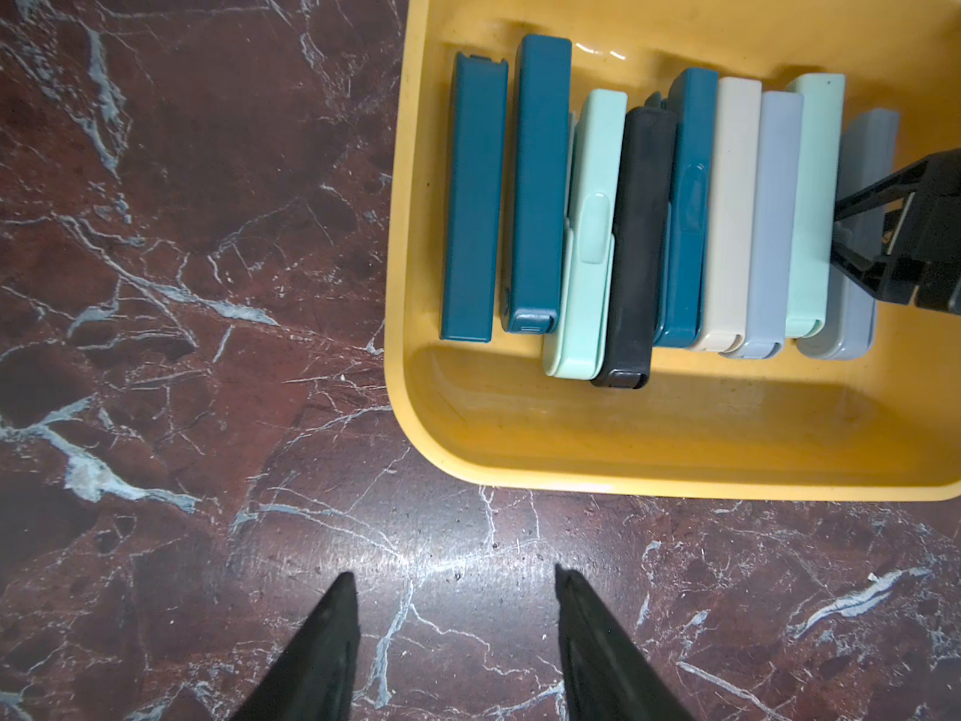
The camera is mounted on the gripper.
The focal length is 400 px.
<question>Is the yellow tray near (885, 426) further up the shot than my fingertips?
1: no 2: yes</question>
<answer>2</answer>
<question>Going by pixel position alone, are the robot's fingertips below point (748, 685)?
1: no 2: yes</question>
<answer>1</answer>
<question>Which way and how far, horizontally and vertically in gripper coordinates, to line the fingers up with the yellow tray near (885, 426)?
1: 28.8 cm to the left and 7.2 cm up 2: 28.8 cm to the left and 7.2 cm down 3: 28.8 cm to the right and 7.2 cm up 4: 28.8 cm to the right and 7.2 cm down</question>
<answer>4</answer>
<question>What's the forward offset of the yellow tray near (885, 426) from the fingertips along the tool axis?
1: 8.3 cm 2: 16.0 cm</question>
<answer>2</answer>
